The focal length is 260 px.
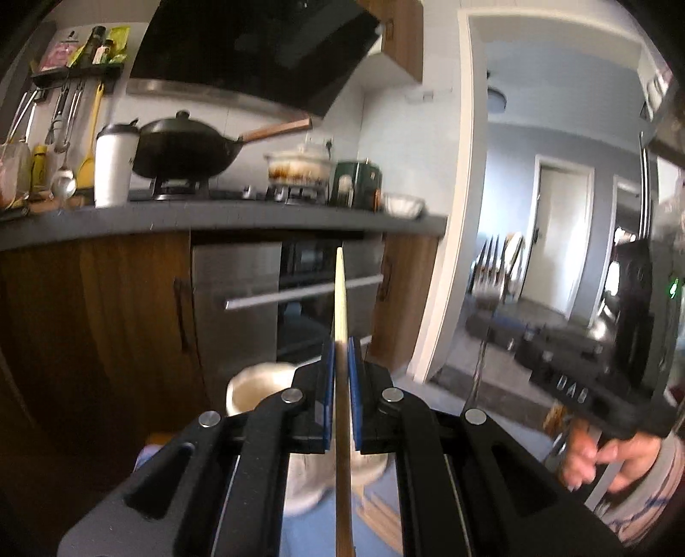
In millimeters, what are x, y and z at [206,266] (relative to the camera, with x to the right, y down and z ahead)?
(-250, -28, 452)

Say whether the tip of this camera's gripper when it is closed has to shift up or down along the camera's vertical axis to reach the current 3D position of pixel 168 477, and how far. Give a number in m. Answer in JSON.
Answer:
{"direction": "down", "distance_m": 0.017}

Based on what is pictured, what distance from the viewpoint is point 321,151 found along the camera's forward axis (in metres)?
1.218

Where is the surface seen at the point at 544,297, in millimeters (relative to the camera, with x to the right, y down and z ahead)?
(2907, 238, 2896)

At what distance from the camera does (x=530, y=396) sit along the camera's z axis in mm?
1124

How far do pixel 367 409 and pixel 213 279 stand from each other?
1.544ft

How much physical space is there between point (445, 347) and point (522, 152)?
3.097 meters

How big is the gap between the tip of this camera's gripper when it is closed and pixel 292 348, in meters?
0.578

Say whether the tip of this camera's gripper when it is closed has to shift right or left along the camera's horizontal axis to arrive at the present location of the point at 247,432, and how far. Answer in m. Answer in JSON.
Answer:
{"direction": "left", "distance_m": 0.025}

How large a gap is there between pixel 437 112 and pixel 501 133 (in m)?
2.803

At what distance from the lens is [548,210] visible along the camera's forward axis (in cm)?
270.1

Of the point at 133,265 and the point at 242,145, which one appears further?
the point at 242,145

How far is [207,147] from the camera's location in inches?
19.92

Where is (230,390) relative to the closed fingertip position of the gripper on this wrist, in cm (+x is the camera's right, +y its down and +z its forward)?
(-8.8, 5.4, 5.7)

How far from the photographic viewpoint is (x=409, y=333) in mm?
1186

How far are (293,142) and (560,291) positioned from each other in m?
3.738

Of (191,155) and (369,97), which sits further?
(369,97)

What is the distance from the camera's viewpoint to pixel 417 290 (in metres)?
1.114

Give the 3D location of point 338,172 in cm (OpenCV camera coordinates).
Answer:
(-0.5, -54.6, 124.4)

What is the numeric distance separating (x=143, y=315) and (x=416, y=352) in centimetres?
122.2

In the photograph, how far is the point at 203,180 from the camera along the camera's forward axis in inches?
23.76

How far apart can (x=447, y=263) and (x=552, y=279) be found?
2.989 meters

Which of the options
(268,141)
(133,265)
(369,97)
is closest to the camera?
(133,265)

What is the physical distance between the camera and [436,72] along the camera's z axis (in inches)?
37.91

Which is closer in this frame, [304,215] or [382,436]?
[382,436]

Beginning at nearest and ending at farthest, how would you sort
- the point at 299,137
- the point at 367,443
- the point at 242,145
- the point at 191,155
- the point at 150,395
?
1. the point at 367,443
2. the point at 150,395
3. the point at 191,155
4. the point at 242,145
5. the point at 299,137

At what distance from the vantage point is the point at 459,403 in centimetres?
110.9
